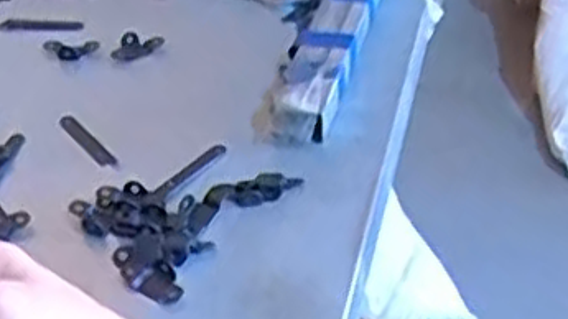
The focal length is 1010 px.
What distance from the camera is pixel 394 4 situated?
0.66 metres

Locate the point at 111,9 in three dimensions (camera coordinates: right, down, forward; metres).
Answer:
(-0.113, -0.098, 0.667)

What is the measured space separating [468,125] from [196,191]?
1.50 m

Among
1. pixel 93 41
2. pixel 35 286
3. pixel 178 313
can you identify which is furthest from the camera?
pixel 93 41

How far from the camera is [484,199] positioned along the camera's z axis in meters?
1.80

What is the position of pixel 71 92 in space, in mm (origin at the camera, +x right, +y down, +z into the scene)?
(-122, -38, 588)

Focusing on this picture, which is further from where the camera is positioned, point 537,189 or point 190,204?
point 537,189

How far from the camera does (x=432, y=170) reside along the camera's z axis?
1.86 metres

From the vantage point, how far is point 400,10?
0.65 meters

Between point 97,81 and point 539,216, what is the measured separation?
1.31 m

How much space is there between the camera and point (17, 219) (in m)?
0.50

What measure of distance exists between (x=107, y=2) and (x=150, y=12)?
34mm

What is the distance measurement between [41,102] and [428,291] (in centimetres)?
103.0

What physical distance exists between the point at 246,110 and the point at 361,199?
106 mm

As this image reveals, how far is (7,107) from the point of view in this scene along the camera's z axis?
22.81 inches

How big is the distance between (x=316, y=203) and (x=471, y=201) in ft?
4.37

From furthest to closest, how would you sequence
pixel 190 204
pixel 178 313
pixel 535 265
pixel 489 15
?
pixel 489 15 → pixel 535 265 → pixel 190 204 → pixel 178 313

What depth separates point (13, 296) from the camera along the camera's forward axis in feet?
1.13

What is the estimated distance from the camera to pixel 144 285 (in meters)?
0.47

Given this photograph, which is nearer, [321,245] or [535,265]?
[321,245]

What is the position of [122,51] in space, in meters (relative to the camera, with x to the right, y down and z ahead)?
(-0.098, -0.065, 0.617)

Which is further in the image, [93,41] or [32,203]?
[93,41]

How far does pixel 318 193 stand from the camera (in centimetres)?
50.8
